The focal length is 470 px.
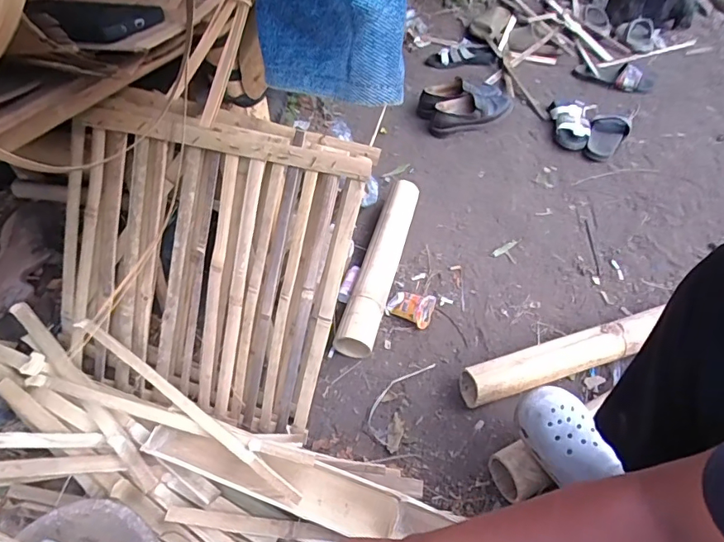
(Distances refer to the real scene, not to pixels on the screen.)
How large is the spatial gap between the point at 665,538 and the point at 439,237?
875 millimetres

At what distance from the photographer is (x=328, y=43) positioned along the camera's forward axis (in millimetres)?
212

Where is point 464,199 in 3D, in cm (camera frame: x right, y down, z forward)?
(27.3, -19.0, 126.0)

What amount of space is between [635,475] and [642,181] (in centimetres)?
115.1

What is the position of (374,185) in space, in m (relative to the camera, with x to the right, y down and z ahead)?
(0.034, -0.229, 1.267)

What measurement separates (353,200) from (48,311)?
735mm

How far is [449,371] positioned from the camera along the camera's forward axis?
934 mm

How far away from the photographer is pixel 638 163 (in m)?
1.366

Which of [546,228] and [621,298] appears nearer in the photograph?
[621,298]

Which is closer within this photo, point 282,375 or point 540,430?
point 540,430

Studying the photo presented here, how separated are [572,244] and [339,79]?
1.078 m

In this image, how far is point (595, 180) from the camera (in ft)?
4.293

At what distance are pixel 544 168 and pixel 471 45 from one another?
2.010ft

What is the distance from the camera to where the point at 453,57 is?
5.377 feet

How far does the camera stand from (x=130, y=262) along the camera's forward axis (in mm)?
815

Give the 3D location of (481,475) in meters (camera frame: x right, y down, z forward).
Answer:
(0.202, 0.346, 0.802)

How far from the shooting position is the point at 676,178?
1322 millimetres

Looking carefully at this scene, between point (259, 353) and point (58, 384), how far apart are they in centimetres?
34.7

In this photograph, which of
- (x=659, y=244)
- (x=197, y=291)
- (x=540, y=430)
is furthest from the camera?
(x=659, y=244)

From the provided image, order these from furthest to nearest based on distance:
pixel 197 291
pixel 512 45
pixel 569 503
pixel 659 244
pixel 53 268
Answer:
pixel 512 45 → pixel 659 244 → pixel 53 268 → pixel 197 291 → pixel 569 503

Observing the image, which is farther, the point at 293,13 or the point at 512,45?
the point at 512,45

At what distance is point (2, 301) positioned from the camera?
94.8cm

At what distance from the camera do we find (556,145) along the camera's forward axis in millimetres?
1382
